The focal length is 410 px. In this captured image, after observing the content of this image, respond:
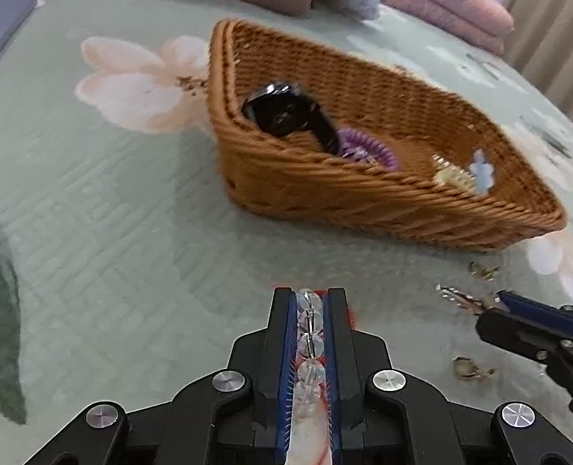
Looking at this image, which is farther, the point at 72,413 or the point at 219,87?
the point at 219,87

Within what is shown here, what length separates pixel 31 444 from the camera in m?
0.118

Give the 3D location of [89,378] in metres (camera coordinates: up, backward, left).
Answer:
(-0.060, -0.146, 0.080)

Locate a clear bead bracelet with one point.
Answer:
[308,340]

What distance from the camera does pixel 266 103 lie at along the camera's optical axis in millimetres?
255

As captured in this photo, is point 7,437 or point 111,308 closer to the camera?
point 7,437

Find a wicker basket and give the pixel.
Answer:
[387, 204]

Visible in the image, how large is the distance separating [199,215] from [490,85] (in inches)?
35.54

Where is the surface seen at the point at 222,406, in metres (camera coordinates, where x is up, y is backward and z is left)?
(-0.034, -0.074, 0.013)

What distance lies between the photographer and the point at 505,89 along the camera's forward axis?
37.16 inches

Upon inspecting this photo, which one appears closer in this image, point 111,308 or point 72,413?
point 72,413

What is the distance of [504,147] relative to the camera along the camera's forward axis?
1.150ft

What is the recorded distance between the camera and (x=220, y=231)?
229 mm

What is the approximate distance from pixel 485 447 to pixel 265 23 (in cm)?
58.7

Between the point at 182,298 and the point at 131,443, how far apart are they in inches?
4.96

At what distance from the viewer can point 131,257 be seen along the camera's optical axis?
19.5 cm

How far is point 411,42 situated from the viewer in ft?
2.752

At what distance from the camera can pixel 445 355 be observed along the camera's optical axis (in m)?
0.223

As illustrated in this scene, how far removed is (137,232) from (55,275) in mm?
52
